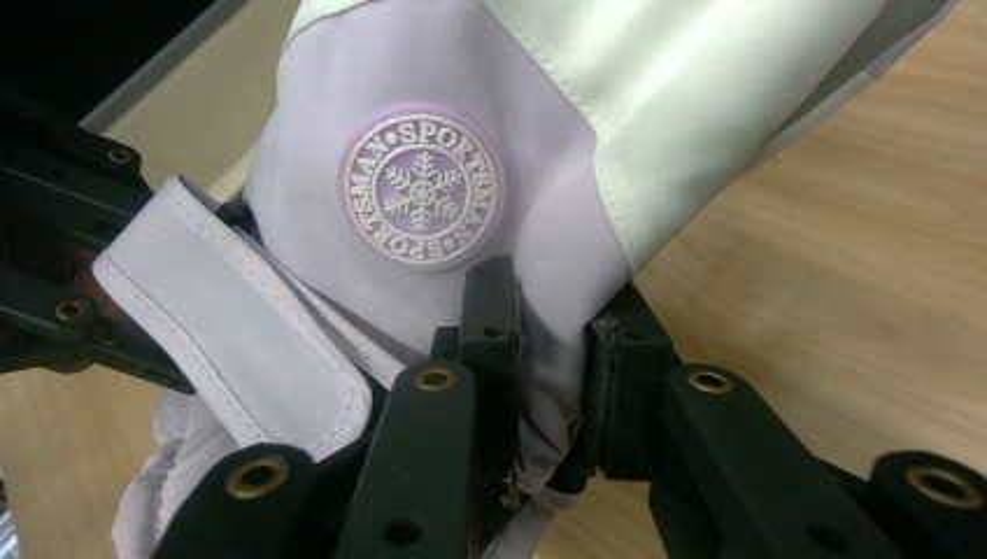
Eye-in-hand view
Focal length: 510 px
Planning a pinch grasp on the snowflake badge: how wide is it (m)? Return JSON.
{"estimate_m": 0.026}

what is distance of the snowflake badge to the camera
Use m. Return JSON.
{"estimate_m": 0.085}

